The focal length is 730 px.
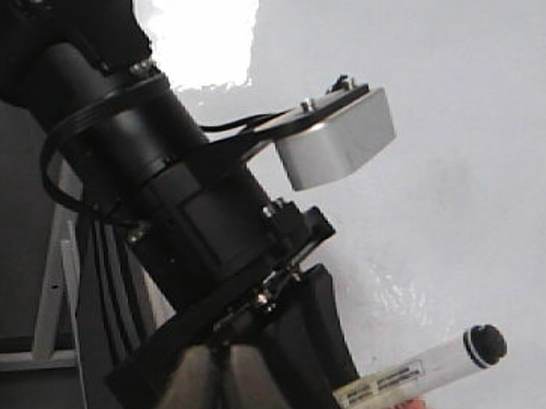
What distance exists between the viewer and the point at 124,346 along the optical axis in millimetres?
520

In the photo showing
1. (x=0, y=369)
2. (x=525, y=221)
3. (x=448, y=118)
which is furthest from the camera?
(x=0, y=369)

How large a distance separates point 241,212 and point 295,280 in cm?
3.8

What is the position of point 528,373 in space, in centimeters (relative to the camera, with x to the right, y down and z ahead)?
(11.7, 7.7, 34.8)

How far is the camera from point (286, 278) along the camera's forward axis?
11.99 inches

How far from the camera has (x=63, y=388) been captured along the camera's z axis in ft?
4.11

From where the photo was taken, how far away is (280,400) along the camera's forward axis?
3.60 inches

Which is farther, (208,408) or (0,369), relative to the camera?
(0,369)

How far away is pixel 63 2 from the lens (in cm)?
28.6

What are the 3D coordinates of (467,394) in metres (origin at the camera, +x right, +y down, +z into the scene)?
(0.092, 0.090, 0.358)

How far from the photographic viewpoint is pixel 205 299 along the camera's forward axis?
278 mm

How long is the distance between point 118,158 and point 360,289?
18.1cm

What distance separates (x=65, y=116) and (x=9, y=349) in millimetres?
1134

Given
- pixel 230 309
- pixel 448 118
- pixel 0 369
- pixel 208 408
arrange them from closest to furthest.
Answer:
1. pixel 208 408
2. pixel 230 309
3. pixel 448 118
4. pixel 0 369

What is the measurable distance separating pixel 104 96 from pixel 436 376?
191 millimetres

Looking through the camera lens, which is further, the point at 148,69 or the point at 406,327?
the point at 406,327

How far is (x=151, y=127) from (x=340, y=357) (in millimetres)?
123

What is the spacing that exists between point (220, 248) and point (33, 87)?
105 millimetres

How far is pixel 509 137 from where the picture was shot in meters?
0.41

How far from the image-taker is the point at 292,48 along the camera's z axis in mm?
556

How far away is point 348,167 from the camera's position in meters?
0.26

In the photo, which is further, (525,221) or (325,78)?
(325,78)

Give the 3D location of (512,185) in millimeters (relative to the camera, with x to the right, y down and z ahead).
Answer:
(126, -10, 398)
